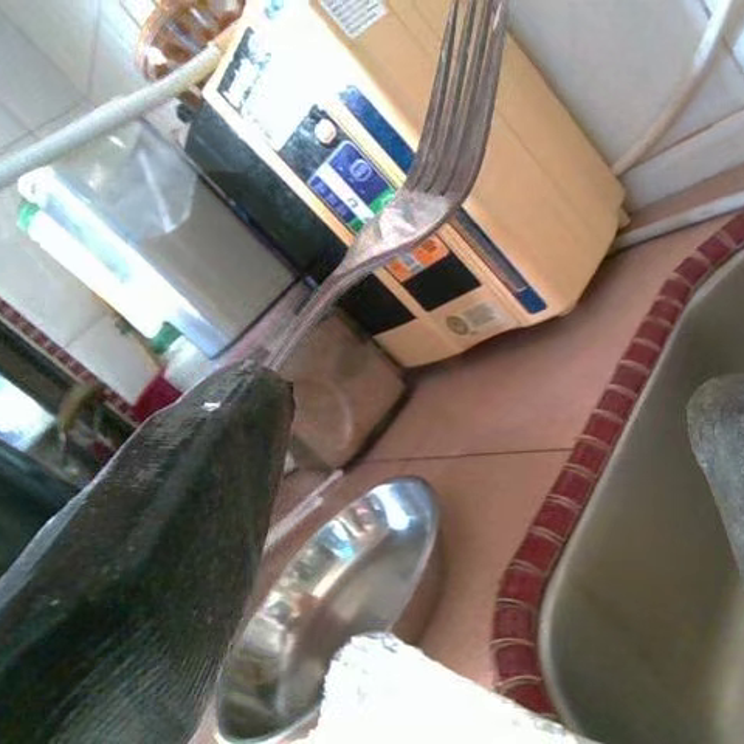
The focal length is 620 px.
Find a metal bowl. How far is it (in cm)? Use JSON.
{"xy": [365, 577], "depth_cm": 38.1}
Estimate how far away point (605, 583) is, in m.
0.304
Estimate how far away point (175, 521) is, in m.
0.064
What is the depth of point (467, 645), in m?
0.280
